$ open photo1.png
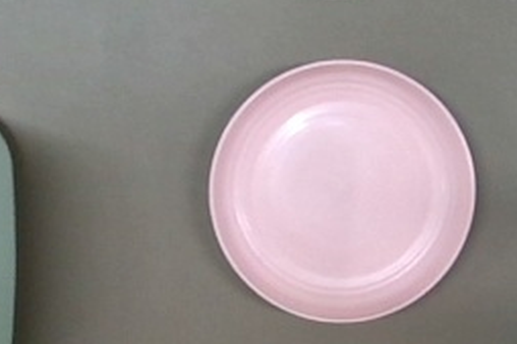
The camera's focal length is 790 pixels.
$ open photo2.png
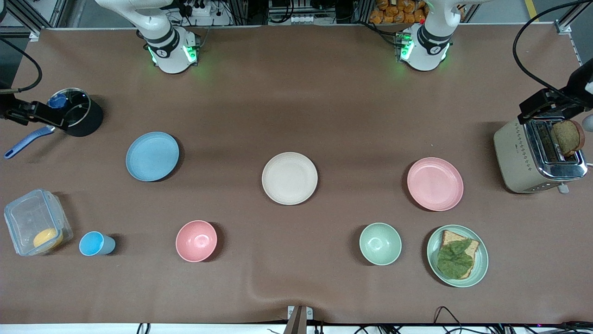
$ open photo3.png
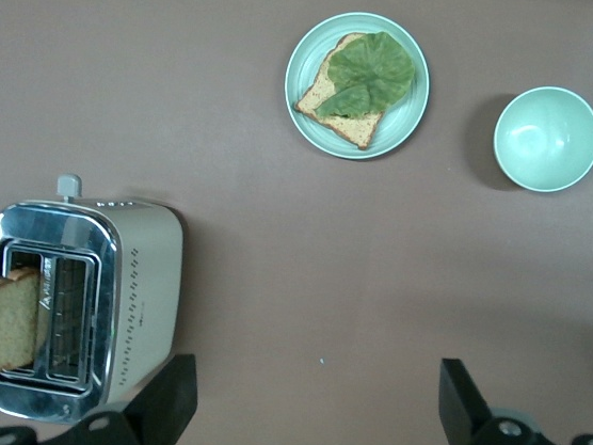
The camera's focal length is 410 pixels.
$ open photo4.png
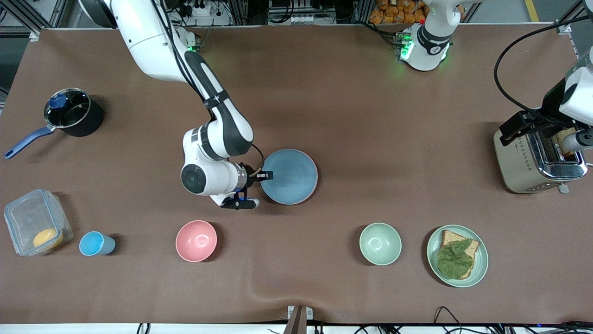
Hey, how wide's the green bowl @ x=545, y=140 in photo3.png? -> Roughly 5.3 inches.
